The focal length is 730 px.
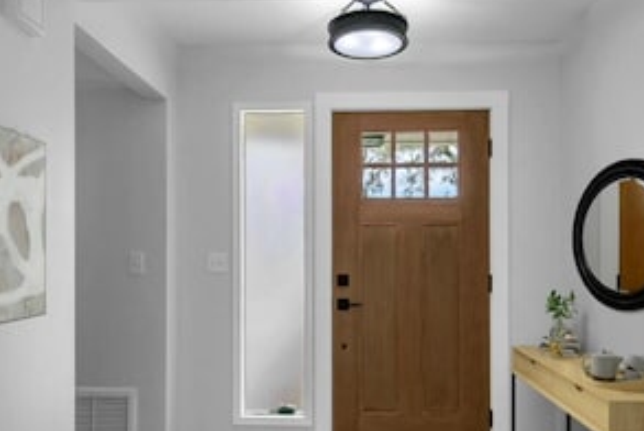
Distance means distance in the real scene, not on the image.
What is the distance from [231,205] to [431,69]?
147cm

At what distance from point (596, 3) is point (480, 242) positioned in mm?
1525

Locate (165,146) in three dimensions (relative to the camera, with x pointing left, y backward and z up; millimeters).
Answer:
(895, -4226, 393)

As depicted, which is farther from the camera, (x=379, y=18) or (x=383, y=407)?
(x=383, y=407)

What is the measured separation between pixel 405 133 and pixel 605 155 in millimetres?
1295

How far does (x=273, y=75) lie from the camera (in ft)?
14.7

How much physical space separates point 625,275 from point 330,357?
1835 mm

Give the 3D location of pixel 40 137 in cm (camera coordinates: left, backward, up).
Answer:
(98, -258, 27)

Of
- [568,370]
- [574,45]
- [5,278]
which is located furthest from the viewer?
[574,45]

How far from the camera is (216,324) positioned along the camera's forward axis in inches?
174

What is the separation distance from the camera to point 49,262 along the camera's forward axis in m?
2.64

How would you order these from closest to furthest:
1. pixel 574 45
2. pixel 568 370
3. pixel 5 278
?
pixel 5 278
pixel 568 370
pixel 574 45

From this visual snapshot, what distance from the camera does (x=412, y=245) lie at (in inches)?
176

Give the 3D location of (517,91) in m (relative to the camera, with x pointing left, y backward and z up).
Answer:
(-1.18, -4.42, 0.75)

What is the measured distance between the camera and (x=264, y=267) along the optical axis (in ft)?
14.8

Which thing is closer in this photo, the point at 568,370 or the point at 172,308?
the point at 568,370

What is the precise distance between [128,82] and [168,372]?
1.65 metres

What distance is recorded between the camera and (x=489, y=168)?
14.6 ft

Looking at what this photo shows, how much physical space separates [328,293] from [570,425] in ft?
5.16

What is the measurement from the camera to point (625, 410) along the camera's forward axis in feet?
8.36

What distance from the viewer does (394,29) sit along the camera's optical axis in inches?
132

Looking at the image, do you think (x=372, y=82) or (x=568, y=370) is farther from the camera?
(x=372, y=82)

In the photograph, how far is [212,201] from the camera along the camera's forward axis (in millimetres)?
4448
